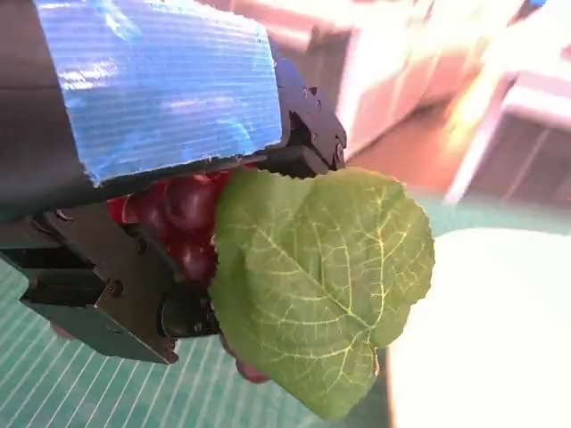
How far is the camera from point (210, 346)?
0.216 metres

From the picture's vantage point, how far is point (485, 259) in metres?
0.253

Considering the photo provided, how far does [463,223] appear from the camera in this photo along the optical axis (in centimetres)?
35.5

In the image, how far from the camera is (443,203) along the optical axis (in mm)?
378

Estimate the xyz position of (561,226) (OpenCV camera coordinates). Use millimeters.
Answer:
(289, 10, 361)

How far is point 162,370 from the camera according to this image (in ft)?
0.663

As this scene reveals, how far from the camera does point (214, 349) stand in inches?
8.47

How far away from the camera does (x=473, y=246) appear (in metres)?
0.252

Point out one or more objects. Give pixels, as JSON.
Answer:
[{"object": "big green leaf", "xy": [321, 281]}]

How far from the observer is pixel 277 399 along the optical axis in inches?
7.67

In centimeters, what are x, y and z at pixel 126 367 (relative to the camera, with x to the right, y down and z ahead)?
(-9.2, 8.8, 20.1)
